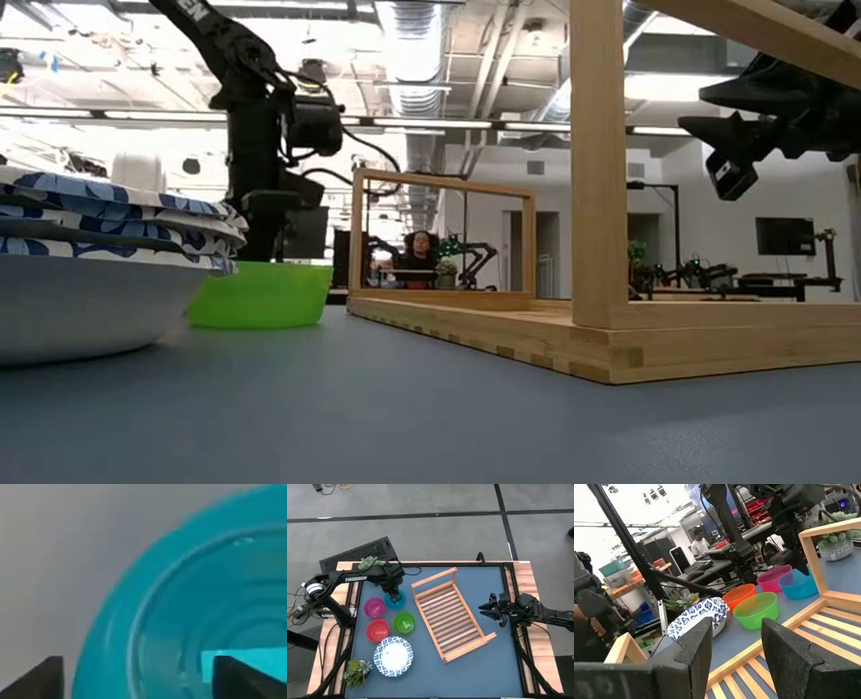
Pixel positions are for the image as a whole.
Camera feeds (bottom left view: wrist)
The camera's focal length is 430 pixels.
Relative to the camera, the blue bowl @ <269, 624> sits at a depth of 13cm.
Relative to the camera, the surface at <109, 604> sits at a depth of 13cm.
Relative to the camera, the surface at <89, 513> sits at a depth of 12cm.
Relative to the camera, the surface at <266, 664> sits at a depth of 13cm.
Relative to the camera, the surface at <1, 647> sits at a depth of 13cm.
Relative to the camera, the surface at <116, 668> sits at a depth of 13cm.
